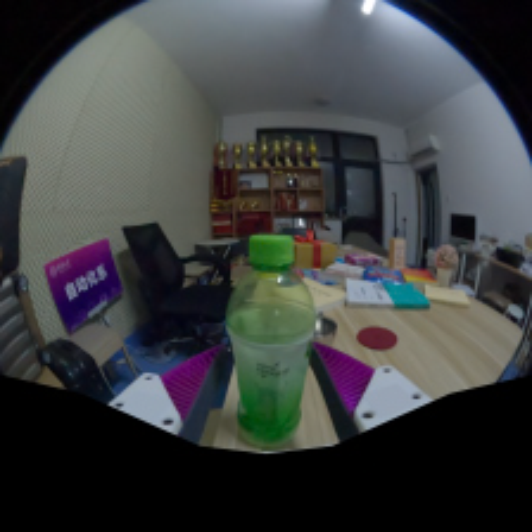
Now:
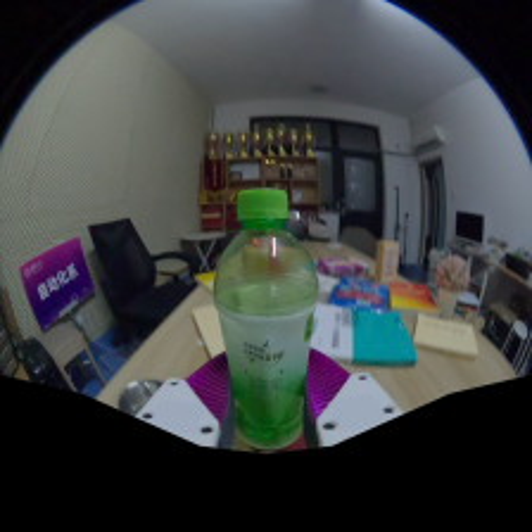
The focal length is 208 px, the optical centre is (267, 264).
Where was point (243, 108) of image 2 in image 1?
[249, 119]
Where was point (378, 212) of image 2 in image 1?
[378, 217]
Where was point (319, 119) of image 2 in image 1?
[321, 131]
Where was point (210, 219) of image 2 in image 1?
[221, 227]
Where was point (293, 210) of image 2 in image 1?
[299, 217]
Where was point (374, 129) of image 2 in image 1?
[372, 139]
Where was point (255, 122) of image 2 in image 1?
[261, 133]
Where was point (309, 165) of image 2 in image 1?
[314, 175]
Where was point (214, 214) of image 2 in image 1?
[225, 222]
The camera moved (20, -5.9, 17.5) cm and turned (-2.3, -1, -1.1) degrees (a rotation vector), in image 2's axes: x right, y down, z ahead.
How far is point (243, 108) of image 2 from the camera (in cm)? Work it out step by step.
Match in image 1: (249, 119)
Lens distortion: too large to triangulate
Estimated depth ≈ 272.3 cm
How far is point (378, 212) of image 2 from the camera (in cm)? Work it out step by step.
Match in image 1: (378, 217)
Lens distortion: too large to triangulate
Estimated depth ≈ 300.7 cm
